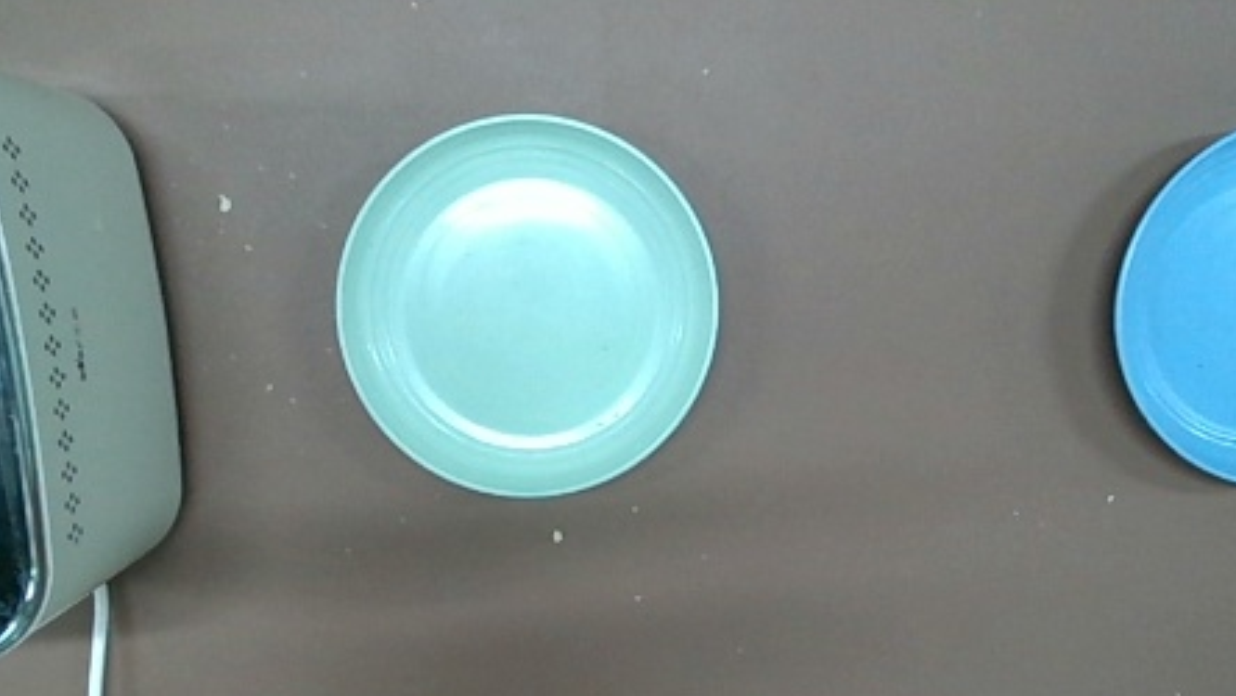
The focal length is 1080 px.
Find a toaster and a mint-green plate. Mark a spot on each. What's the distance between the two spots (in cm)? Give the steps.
Toaster: pixel (6, 179), depth ≈ 42.1 cm
Mint-green plate: pixel (527, 274), depth ≈ 57.8 cm
Gap across the image ≈ 19.8 cm
Depth gap = 57.8 - 42.1 = 15.7 cm
Straight-line distance = sqrt(gap across the image^2 + depth gap^2) = sqrt(19.8^2 + 15.7^2) = 25.3 cm
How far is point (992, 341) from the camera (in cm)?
59.3
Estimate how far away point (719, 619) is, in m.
0.62
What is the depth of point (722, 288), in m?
0.59
